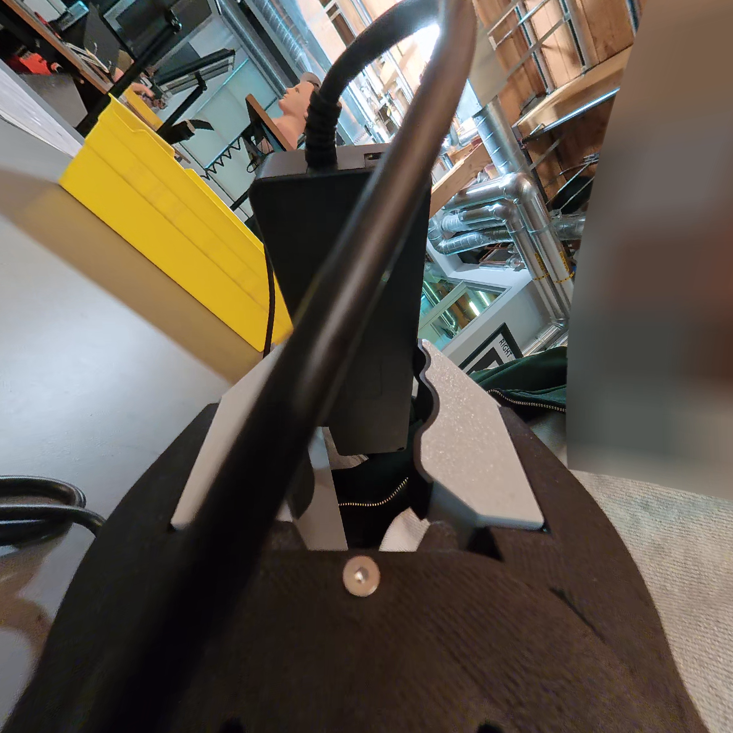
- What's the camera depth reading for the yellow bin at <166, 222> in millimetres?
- 343 mm.
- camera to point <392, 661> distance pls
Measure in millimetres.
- 42 mm.
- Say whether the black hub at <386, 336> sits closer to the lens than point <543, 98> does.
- Yes.
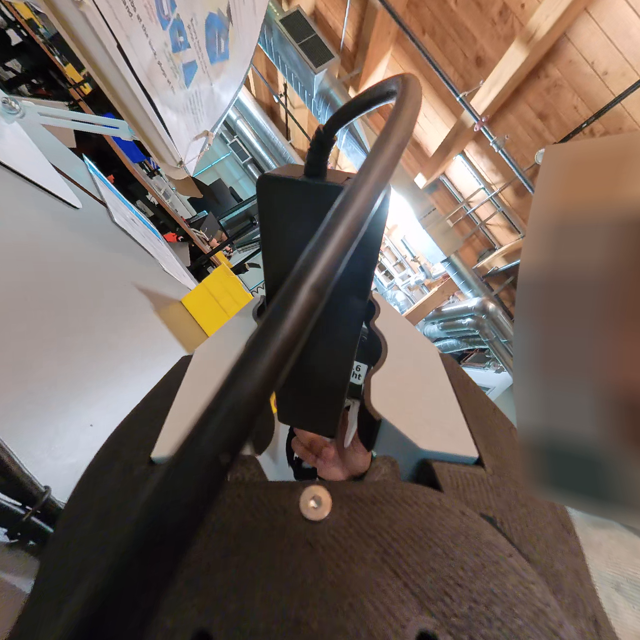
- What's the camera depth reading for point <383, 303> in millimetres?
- 121 mm.
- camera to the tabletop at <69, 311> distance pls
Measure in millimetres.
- 193 mm.
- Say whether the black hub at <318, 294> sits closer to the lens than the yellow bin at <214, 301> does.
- Yes.
